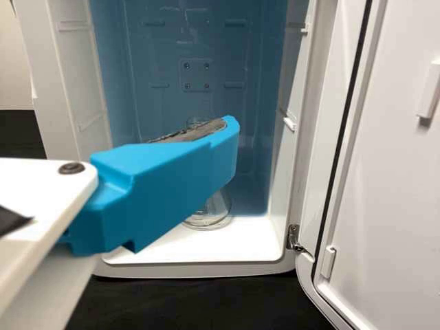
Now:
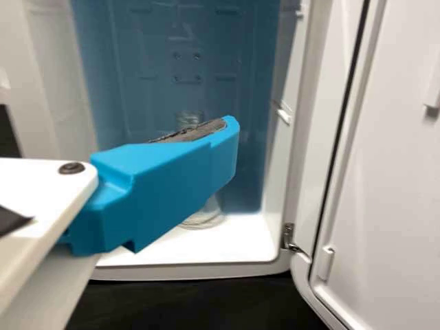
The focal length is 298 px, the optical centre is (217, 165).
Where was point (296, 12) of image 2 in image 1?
[301, 30]
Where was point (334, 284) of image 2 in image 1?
[337, 282]
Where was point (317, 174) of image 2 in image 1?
[321, 178]
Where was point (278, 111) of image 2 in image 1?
[284, 119]
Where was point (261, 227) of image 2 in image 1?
[267, 228]
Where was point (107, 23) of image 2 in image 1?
[122, 36]
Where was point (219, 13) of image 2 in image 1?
[228, 26]
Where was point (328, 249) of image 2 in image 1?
[331, 248]
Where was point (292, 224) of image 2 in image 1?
[297, 225]
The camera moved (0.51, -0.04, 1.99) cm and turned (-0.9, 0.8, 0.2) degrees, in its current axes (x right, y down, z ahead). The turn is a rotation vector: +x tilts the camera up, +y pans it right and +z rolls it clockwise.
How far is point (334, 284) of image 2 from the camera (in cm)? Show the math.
Match in image 1: (337, 282)
Lens distortion: small
Corrected for the turn = (337, 282) rotated by (0.9, -0.8, -0.2) degrees = (332, 276)
Shift in y = 276 - 284 = -8 px, too small to triangulate
Depth ≈ 27.4 cm
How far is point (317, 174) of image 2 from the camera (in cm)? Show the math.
Match in image 1: (321, 178)
Lens distortion: small
Corrected for the turn = (321, 178) rotated by (0.9, -0.8, -0.2) degrees = (316, 173)
Shift in x = 316 - 317 = -1 px, too small to triangulate
Depth ≈ 26.2 cm
